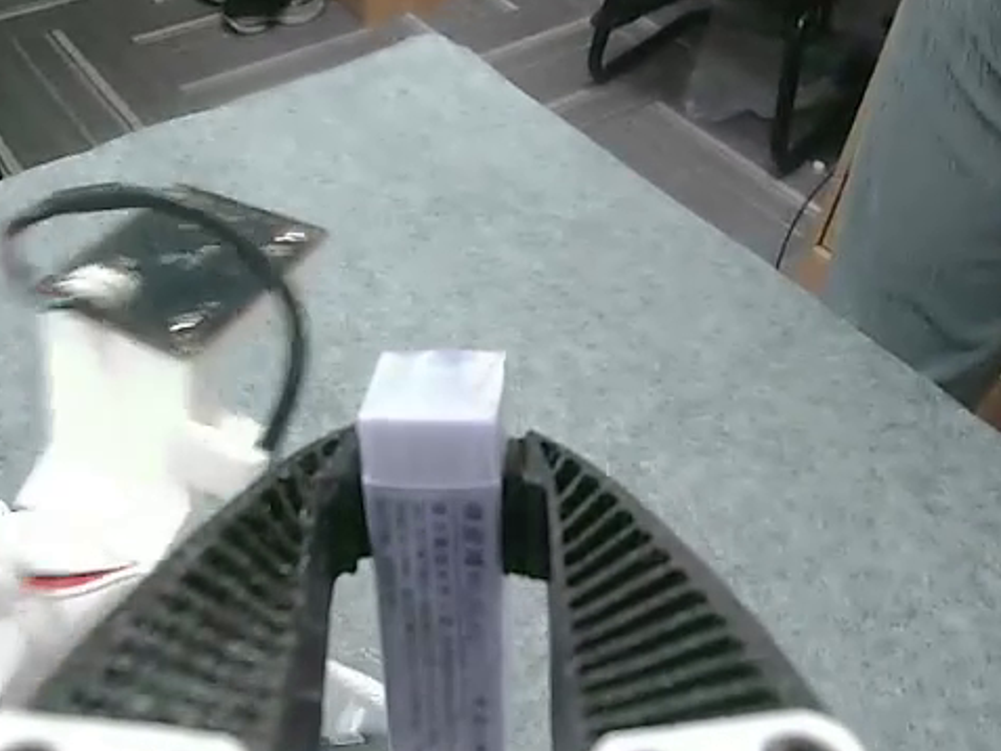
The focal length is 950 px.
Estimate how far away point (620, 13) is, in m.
1.80
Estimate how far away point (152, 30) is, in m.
1.83
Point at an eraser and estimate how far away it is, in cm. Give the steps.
Location: (431, 626)
Opposite edges: (377, 572), (503, 571)
Size in pixels = √((503 - 377)² + (572 - 571)²) = 126 px
Physical size ≈ 1.7 cm
Depth = focal length × physical size / size in pixels = 950 × 1.7 / 126 = 12.8 cm
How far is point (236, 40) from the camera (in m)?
1.82
